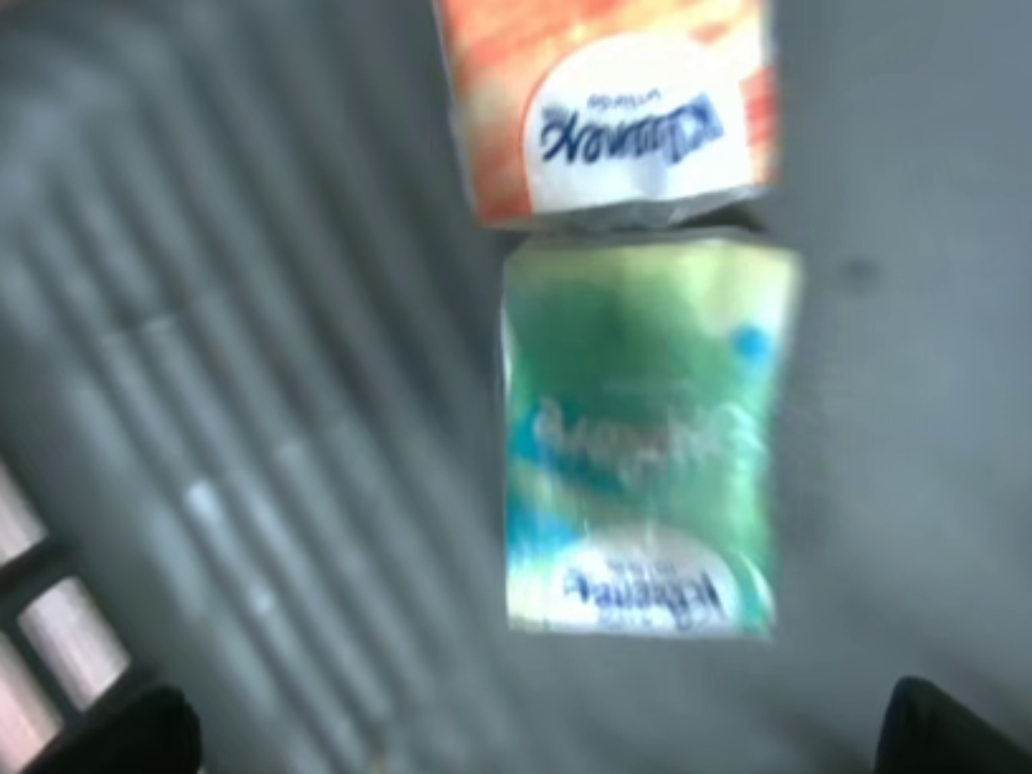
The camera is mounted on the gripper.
To pick up the white printed label near 638,112, how wide is it across, in centimetres?

2.5

what length is the white printed label near 638,112
In centimetres, please.

3.5

